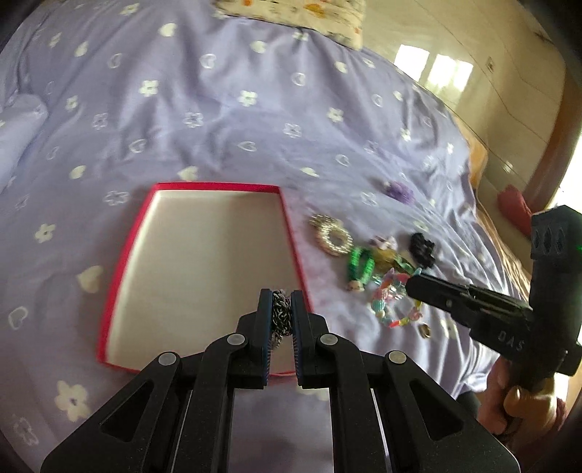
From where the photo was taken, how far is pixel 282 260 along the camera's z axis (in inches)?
11.55

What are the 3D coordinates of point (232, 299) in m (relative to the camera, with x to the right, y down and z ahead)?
(-0.054, 0.067, 0.242)

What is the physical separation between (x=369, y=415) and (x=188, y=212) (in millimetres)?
338

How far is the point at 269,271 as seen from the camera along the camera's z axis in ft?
0.913

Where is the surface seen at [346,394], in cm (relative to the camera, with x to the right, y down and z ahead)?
(1.9, 4.5, 5.1)

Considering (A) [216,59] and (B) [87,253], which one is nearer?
(B) [87,253]

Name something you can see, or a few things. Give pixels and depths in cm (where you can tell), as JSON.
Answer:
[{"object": "bedsheet", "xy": [226, 120], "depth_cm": 46.3}, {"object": "box", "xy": [125, 254], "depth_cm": 22.2}, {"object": "green bracelet", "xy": [359, 263]}]

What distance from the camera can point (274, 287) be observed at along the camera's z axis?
0.860ft

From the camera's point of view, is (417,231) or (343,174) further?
(343,174)

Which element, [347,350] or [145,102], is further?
[145,102]

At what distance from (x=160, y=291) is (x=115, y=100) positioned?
0.456 meters

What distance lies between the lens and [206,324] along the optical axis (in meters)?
0.215

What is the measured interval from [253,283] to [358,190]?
331mm

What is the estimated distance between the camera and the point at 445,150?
61.2 cm

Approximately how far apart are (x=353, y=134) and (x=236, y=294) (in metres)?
0.548

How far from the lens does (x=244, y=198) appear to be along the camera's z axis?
0.367m

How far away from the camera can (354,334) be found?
23.4cm

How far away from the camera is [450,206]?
2.143ft
